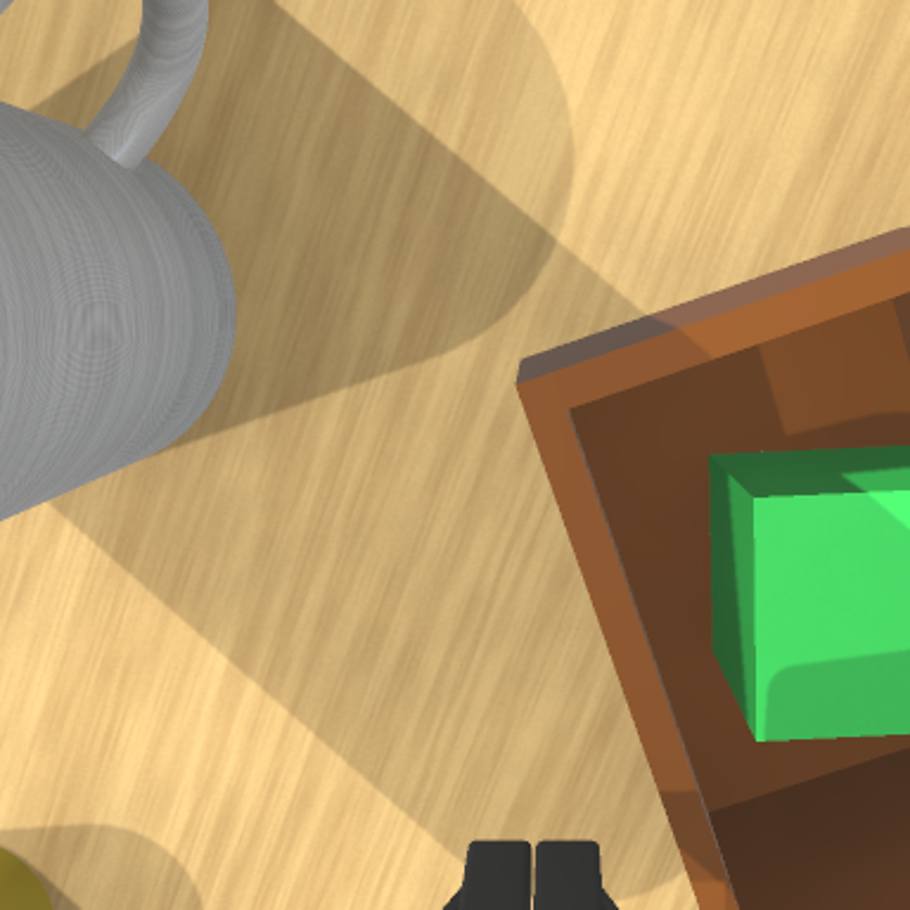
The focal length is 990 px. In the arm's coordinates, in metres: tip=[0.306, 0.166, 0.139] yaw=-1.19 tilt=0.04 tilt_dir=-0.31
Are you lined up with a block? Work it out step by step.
Block: pixel (859, 591)
Going straight down, the gripper lands at: (534, 717)
Gap right in the picture ~ 0.055 m
Gap up in the picture ~ 0.043 m
Picture right, in the arm's axes = (cos(yaw), sin(yaw)) = (cos(-1.19), sin(-1.19)) = (0.372, -0.928)
Picture up, in the arm's axes = (-sin(yaw), cos(yaw)) = (0.928, 0.372)
Move = gap right * picture right + gap up * picture up = 0.055 * (0.372, -0.928) + 0.043 * (0.928, 0.372) = (0.060, -0.035) m
Goal = tip + move = (0.306, 0.166) + (0.060, -0.035) = (0.366, 0.131) m
Distance to move = sqrt(0.060**2 + (-0.035)**2) = 0.069 m
Lined up (within 0.02 m)? 0.069 >= 0.02, so no
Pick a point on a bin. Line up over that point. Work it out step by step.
Bin: pixel (866, 387)
Going straight down, the gripper lands at: (534, 717)
Gap right in the picture ~ 0.069 m
Gap up in the picture ~ 0.073 m
Picture right, in the arm's axes = (cos(yaw), sin(yaw)) = (cos(-1.19), sin(-1.19)) = (0.372, -0.928)
Picture up, in the arm's axes = (-sin(yaw), cos(yaw)) = (0.928, 0.372)
Move = gap right * picture right + gap up * picture up = 0.069 * (0.372, -0.928) + 0.073 * (0.928, 0.372) = (0.093, -0.037) m
Goal = tip + move = (0.306, 0.166) + (0.093, -0.037) = (0.399, 0.129) m
Distance to move = sqrt(0.093**2 + (-0.037)**2) = 0.100 m
Already lined up (within 0.02 m)? 0.100 >= 0.02, so no
